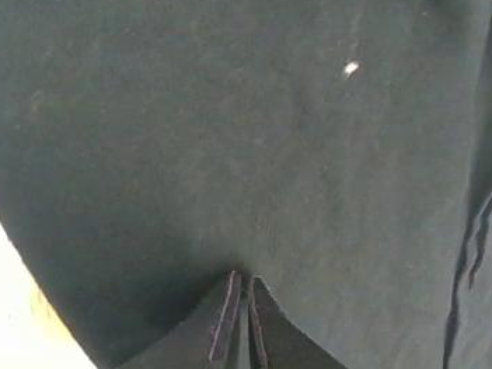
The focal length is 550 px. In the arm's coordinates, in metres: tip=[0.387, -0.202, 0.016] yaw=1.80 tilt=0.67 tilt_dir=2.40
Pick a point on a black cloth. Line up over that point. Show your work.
Black cloth: at (369, 94)
Going straight down, the gripper lands at: (238, 286)
Gap right in the picture ≈ 0.040 m
Gap up in the picture ≈ 0.047 m
Picture right, in the arm's axes = (cos(yaw), sin(yaw)) = (cos(1.80), sin(1.80)) = (-0.227, 0.974)
Picture up, in the arm's axes = (-sin(yaw), cos(yaw)) = (-0.974, -0.227)
Move = gap right * picture right + gap up * picture up = 0.040 * (-0.227, 0.974) + 0.047 * (-0.974, -0.227) = (-0.055, 0.028) m
Target = tip + move = (0.387, -0.202) + (-0.055, 0.028) = (0.332, -0.174) m
Distance to move = sqrt((-0.055)^2 + 0.028^2) = 0.062 m
Lined up before moving (within 0.02 m)? 0.062 >= 0.02, so no
